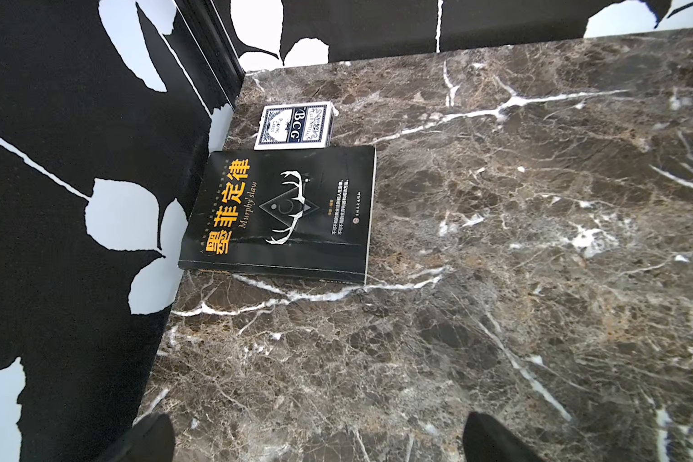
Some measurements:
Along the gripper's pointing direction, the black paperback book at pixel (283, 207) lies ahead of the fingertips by 259 mm.
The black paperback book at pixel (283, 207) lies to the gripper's left.
